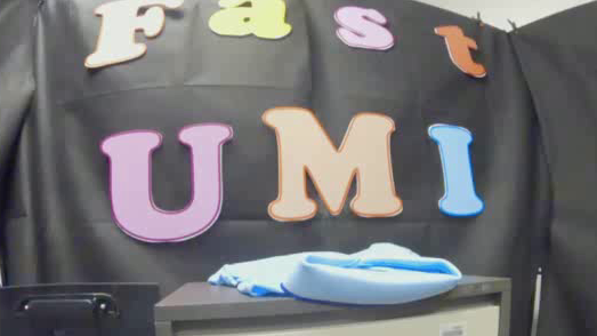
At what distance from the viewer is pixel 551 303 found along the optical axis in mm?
957

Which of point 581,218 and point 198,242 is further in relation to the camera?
point 581,218

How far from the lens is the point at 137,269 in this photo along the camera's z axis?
0.76 meters

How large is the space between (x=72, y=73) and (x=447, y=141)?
1017 mm

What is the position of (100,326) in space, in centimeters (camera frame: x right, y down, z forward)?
(-32.8, 27.2, 49.4)

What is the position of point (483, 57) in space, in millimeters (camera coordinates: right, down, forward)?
(654, -517, 1211)

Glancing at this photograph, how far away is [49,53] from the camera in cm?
83.2

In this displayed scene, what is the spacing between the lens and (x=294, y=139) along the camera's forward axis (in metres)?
0.89

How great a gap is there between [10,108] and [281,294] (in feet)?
2.70

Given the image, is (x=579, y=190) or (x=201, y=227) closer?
(x=201, y=227)

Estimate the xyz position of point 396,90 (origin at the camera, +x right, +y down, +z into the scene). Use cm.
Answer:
(27.0, -26.4, 102.4)

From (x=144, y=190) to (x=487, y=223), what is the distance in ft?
3.00

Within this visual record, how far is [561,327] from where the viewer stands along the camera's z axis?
0.90m

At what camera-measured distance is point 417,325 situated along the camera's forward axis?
336mm

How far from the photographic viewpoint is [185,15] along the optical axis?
951mm

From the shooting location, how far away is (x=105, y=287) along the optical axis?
1.721 ft

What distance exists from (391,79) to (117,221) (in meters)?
0.84

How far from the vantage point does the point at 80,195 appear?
78.8 cm

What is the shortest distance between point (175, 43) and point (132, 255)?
627 mm

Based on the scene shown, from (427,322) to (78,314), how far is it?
20.55 inches

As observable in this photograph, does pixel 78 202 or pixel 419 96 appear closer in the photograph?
pixel 78 202
